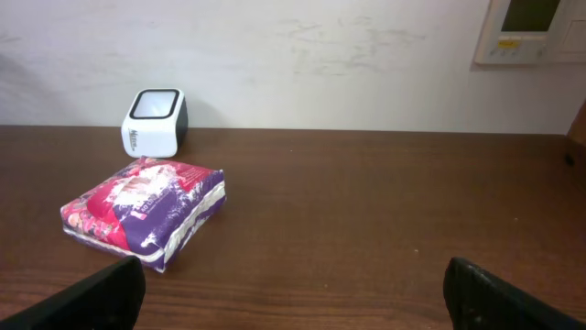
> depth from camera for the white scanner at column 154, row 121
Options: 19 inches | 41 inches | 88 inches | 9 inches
19 inches
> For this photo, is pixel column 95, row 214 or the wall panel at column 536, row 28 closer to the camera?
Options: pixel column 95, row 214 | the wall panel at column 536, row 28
pixel column 95, row 214
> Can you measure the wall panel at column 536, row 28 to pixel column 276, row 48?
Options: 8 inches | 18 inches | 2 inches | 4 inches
18 inches
